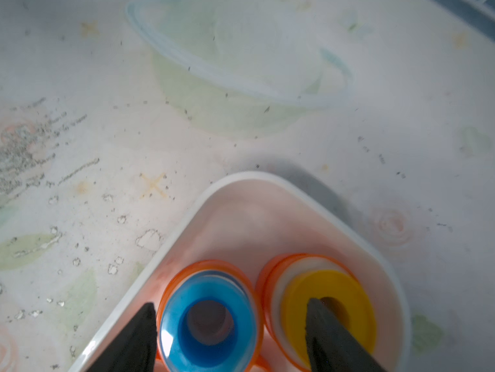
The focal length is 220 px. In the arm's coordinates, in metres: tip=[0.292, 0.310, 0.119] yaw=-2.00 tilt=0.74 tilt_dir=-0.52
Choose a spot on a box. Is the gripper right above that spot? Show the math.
Box: at (247, 180)
Going straight down, the gripper lands at: (220, 289)
Gap right in the picture ≈ 0.018 m
Gap up in the picture ≈ 0.068 m
Picture right, in the arm's axes = (cos(yaw), sin(yaw)) = (cos(-2.00), sin(-2.00)) = (-0.416, -0.909)
Picture up, in the arm's axes = (-sin(yaw), cos(yaw)) = (0.909, -0.416)
Move = gap right × picture right + gap up × picture up = 0.018 × (-0.416, -0.909) + 0.068 × (0.909, -0.416) = (0.054, -0.045) m
Goal = tip + move = (0.292, 0.310) + (0.054, -0.045) = (0.346, 0.265) m
Distance to move = √(0.054² + (-0.045)²) = 0.070 m
Lined up (within 0.02 m)? 0.070 ≥ 0.02, so no
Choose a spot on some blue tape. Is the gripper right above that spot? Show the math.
Blue tape: at (204, 286)
Going straight down, the gripper lands at: (220, 289)
Gap right in the picture ≈ -0.011 m
Gap up in the picture ≈ 0.002 m
Picture right, in the arm's axes = (cos(yaw), sin(yaw)) = (cos(-2.00), sin(-2.00)) = (-0.416, -0.909)
Picture up, in the arm's axes = (-sin(yaw), cos(yaw)) = (0.909, -0.416)
Move = gap right × picture right + gap up × picture up = -0.011 × (-0.416, -0.909) + 0.002 × (0.909, -0.416) = (0.006, 0.009) m
Goal = tip + move = (0.292, 0.310) + (0.006, 0.009) = (0.298, 0.319) m
Distance to move = √(0.006² + 0.009²) = 0.011 m
Lined up (within 0.02 m)? 0.011 < 0.02, so yes
